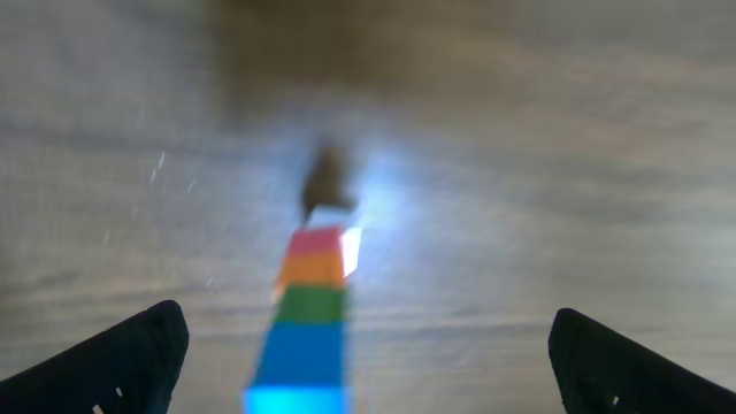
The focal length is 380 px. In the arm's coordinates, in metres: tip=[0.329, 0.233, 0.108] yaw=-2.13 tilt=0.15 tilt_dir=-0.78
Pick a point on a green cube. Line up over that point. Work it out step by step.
Green cube: pixel (313, 304)
Going straight down, the gripper lands at: (363, 191)
Gap right in the image: about -0.019 m
Gap up in the image: about -0.018 m
Image right, in the arm's axes = (cos(yaw), sin(yaw)) = (cos(-2.13), sin(-2.13)) = (-0.531, -0.848)
Image up, in the arm's axes = (-sin(yaw), cos(yaw)) = (0.848, -0.531)
Move = gap right * image right + gap up * image up = -0.019 * (-0.531, -0.848) + (-0.018) * (0.848, -0.531) = (-0.005, 0.026) m
Target = tip + move = (0.329, 0.233) + (-0.005, 0.026) = (0.324, 0.259) m
Distance to move = sqrt((-0.005)^2 + 0.026^2) = 0.026 m
Lined up to begin with (within 0.02 m)? 0.026 >= 0.02, so no
